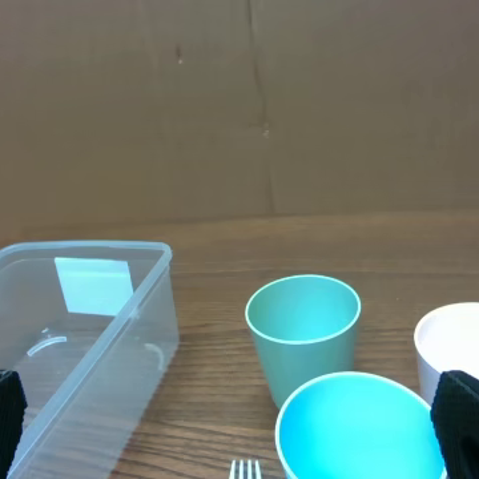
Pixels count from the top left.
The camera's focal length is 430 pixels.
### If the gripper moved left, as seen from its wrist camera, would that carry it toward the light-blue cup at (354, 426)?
No.

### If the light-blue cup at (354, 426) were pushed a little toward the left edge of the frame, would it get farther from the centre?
No.

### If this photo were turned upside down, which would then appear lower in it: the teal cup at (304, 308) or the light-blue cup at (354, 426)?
The teal cup.

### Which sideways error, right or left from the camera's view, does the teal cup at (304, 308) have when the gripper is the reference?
Right.

